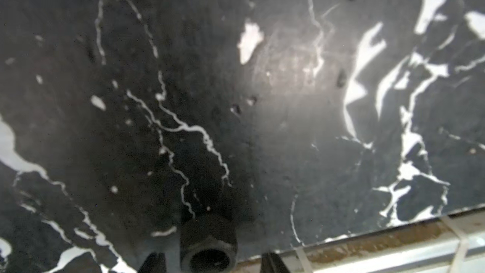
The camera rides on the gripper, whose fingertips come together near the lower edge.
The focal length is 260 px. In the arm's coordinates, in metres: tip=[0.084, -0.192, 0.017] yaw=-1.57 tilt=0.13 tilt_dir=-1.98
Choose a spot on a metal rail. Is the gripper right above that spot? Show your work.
Metal rail: pixel (411, 255)
Going straight down, the gripper lands at: (215, 260)
Offset right in the picture ≈ 0.096 m
Offset up in the picture ≈ -0.023 m
Picture right, in the arm's axes = (cos(yaw), sin(yaw)) = (cos(-1.57), sin(-1.57)) = (0.001, -1.000)
Picture up, in the arm's axes = (-sin(yaw), cos(yaw)) = (1.000, 0.001)
Move = offset right × picture right + offset up × picture up = 0.096 × (0.001, -1.000) + (-0.023) × (1.000, 0.001) = (-0.023, -0.096) m
New position = tip + move = (0.084, -0.192) + (-0.023, -0.096) = (0.061, -0.288) m
Length of the move = √((-0.023)² + (-0.096)²) = 0.099 m
Lined up (within 0.02 m)? 0.099 ≥ 0.02, so no
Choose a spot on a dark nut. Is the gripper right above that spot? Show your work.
Dark nut: pixel (208, 247)
Going straight down, the gripper lands at: (215, 260)
Offset right in the picture ≈ -0.003 m
Offset up in the picture ≈ 0.010 m
Picture right, in the arm's axes = (cos(yaw), sin(yaw)) = (cos(-1.57), sin(-1.57)) = (0.001, -1.000)
Picture up, in the arm's axes = (-sin(yaw), cos(yaw)) = (1.000, 0.001)
Move = offset right × picture right + offset up × picture up = -0.003 × (0.001, -1.000) + 0.010 × (1.000, 0.001) = (0.010, 0.003) m
New position = tip + move = (0.084, -0.192) + (0.010, 0.003) = (0.094, -0.189) m
Length of the move = √(0.010² + 0.003²) = 0.010 m
Lined up (within 0.02 m)? 0.010 < 0.02, so yes
